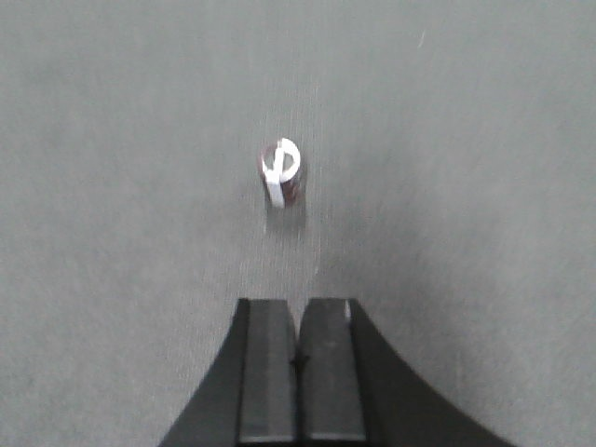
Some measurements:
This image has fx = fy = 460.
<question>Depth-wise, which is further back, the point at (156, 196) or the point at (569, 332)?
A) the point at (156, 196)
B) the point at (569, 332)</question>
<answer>A</answer>
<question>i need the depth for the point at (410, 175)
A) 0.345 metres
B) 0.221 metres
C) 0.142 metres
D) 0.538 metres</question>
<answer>A</answer>
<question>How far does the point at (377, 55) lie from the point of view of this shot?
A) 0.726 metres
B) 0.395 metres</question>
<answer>B</answer>
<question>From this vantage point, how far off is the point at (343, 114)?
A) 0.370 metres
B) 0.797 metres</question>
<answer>A</answer>
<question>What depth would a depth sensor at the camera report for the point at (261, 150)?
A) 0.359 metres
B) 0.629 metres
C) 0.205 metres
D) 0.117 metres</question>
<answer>A</answer>
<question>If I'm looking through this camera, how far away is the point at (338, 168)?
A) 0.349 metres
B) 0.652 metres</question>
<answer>A</answer>
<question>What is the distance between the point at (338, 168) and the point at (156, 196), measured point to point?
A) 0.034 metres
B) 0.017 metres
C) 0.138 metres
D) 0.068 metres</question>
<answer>C</answer>
